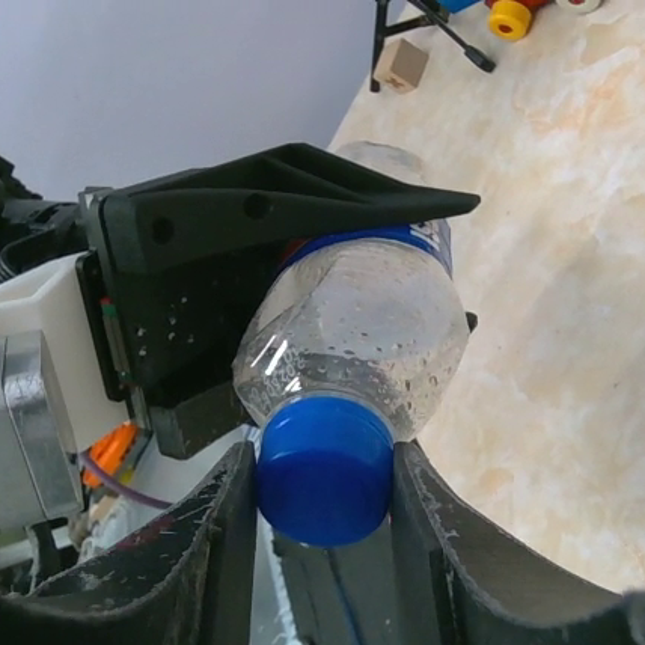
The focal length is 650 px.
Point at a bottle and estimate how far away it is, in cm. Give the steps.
Position in the image: (356, 338)
Edge pixels: (250, 323), (434, 410)
Span in pixels = √((434 − 250)² + (410 − 323)²) = 204 px
Physical span ≈ 5.8 cm
Distance from the camera = focal length × physical span ÷ span in pixels = 650 × 5.8 ÷ 204 = 18.5 cm
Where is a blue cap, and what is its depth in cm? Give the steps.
Position in the image: (324, 466)
Edge pixels: (324, 397), (324, 546)
Span in pixels = 546 − 397 = 149 px
Physical span ≈ 3.2 cm
Distance from the camera = focal length × physical span ÷ span in pixels = 650 × 3.2 ÷ 149 = 14.0 cm
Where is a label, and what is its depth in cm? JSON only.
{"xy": [427, 234], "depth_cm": 21.8}
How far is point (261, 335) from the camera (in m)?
0.182
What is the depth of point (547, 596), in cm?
7.0
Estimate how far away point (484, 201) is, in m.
0.417
